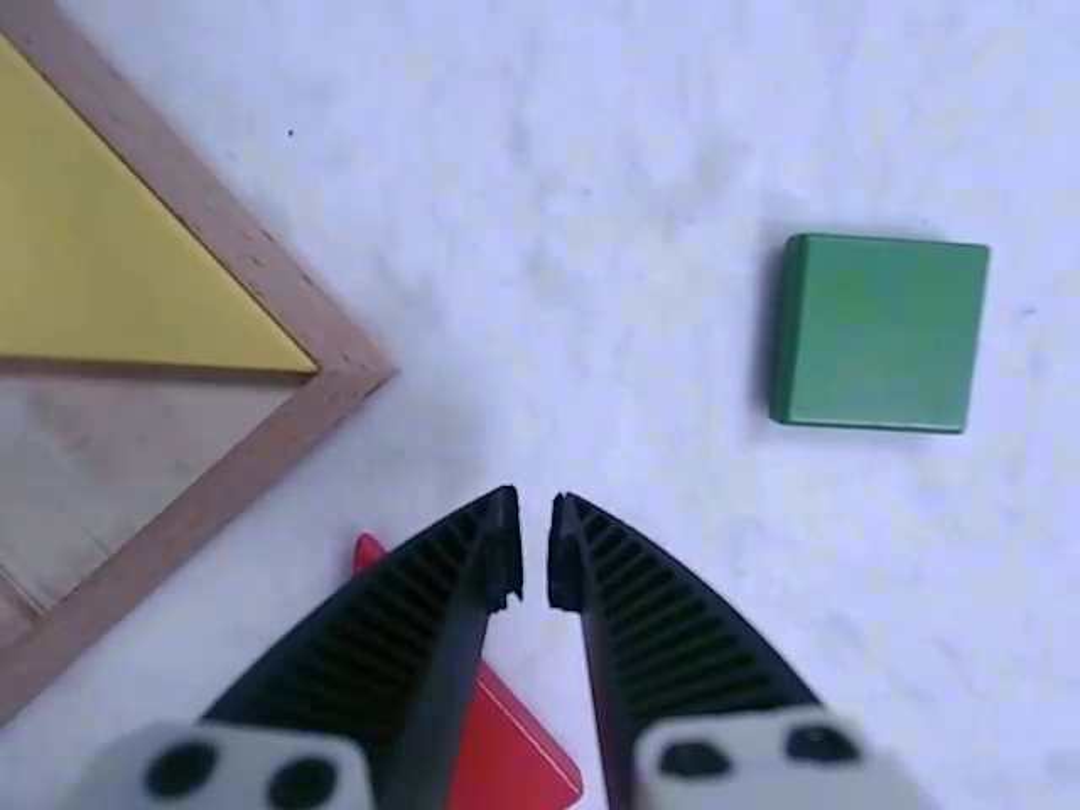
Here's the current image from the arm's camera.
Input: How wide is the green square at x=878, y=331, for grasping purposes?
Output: The green square at x=878, y=331 is approximately 3.6 centimetres in width.
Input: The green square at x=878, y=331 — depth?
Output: The green square at x=878, y=331 sits 13.8 centimetres from the camera.
